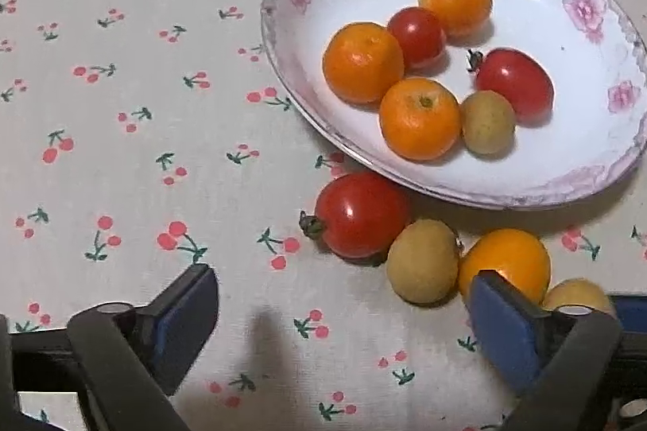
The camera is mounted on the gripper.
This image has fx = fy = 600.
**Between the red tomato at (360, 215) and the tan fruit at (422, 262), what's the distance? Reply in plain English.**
27 mm or so.

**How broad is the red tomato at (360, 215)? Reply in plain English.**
Close to 31 mm.

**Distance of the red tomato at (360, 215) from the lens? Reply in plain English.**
It's about 205 mm away.

